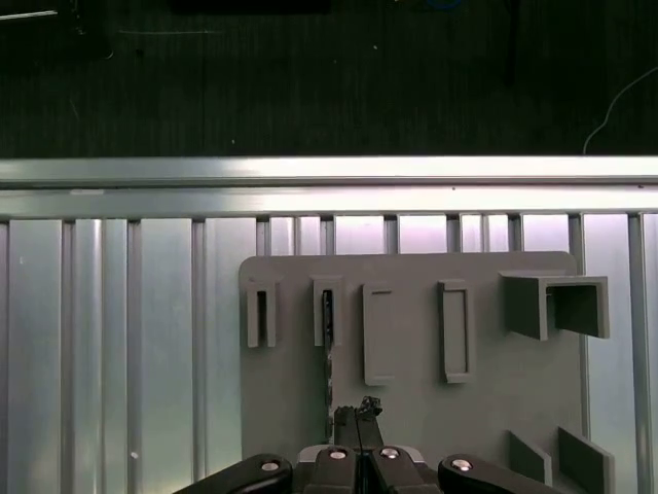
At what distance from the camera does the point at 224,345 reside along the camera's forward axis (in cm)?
24.8

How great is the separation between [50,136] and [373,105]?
0.866 metres

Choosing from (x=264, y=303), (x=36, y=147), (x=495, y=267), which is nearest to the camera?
(x=264, y=303)

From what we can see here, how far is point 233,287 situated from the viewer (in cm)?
24.9

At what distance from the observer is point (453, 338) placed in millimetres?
238

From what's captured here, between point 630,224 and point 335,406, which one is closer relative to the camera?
point 335,406

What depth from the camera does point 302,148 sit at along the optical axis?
1.084 m

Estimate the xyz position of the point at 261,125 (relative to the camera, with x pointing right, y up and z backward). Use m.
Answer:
(-0.175, 0.339, -1.082)

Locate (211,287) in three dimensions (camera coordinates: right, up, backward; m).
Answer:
(-0.071, -0.021, -0.249)

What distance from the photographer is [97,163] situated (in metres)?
0.248

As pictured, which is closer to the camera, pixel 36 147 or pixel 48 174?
pixel 48 174

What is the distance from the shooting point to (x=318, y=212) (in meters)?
0.254

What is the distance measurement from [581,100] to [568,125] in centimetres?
8.3

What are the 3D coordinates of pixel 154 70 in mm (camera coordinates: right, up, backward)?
(-461, 486, -1077)

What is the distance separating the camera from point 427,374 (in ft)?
0.807

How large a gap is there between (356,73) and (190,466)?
106.2 cm

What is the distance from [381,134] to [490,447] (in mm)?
953

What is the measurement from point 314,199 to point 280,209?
0.87 inches

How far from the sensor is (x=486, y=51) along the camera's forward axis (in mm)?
1115

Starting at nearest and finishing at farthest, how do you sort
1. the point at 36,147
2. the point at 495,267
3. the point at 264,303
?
1. the point at 264,303
2. the point at 495,267
3. the point at 36,147

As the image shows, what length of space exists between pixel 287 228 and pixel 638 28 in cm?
141.8

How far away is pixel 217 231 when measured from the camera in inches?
9.88
